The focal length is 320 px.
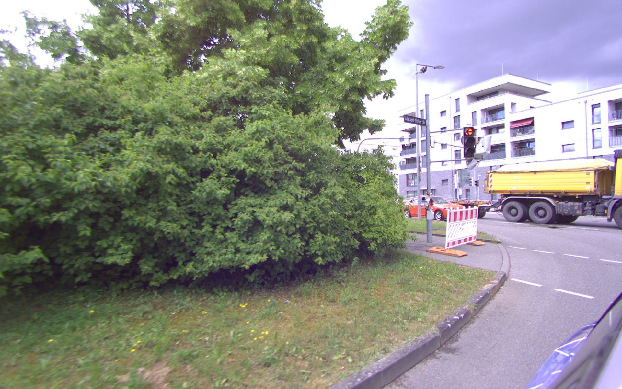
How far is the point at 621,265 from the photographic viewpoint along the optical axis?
6559 mm

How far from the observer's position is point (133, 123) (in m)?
5.24

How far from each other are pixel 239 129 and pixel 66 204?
2565 mm

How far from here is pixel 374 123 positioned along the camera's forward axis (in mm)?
11474

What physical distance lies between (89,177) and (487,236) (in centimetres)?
1042

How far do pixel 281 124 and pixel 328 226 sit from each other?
2079 mm

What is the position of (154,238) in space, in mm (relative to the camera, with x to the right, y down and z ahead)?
(-1999, 601, 4226)

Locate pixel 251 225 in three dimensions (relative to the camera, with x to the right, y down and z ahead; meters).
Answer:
(-0.83, 0.51, 4.81)

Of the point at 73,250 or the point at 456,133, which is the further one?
the point at 456,133

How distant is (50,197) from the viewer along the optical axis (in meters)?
3.63

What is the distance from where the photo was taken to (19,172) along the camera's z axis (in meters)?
3.24

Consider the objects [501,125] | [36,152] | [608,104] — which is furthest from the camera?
[501,125]

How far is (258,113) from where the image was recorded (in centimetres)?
546

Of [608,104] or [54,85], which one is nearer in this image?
[54,85]

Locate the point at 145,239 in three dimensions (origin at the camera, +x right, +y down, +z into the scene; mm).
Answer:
(-2125, 617, 4247)

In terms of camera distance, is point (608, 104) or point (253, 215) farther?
point (608, 104)

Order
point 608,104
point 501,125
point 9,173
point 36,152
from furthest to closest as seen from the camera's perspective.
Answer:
point 501,125 → point 608,104 → point 36,152 → point 9,173

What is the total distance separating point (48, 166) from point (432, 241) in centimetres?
900

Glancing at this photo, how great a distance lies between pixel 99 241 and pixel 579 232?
574 inches

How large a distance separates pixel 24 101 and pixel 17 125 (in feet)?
2.18

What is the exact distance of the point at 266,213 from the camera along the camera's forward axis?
449 centimetres

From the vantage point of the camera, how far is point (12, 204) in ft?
11.7

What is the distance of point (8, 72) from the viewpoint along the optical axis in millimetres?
3573
